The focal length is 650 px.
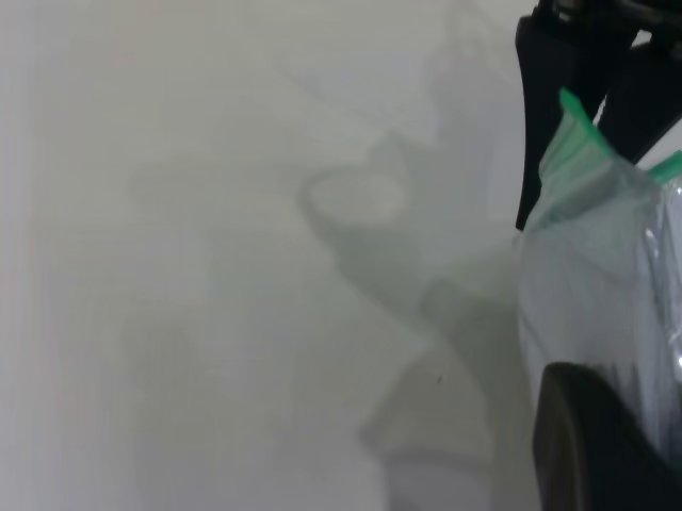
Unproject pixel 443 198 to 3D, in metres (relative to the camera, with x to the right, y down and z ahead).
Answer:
(0.052, -0.036, 0.357)

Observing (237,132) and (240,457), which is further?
(237,132)

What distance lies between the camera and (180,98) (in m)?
0.385

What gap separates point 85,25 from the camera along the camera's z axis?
1.328ft

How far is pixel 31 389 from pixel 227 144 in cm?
16.3

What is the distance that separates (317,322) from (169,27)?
0.221 meters

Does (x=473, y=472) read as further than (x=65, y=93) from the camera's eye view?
No

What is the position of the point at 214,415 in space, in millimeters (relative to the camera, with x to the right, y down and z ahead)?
(-60, 69, 294)

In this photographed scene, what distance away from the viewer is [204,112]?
1.249 feet

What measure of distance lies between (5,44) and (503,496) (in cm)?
37.3

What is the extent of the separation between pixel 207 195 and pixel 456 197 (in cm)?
13.6

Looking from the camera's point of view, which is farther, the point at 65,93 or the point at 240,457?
the point at 65,93

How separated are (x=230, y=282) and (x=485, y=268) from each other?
13.0 centimetres

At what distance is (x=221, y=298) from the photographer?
323mm

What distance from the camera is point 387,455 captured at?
0.287m

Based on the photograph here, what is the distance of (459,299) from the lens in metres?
0.327

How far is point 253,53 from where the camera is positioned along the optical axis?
405 millimetres

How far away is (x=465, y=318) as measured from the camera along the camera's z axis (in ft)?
1.055

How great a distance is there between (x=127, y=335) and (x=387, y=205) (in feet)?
0.486

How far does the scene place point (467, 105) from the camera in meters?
0.391

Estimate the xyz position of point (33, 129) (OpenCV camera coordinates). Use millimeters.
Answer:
(-174, -74, 364)
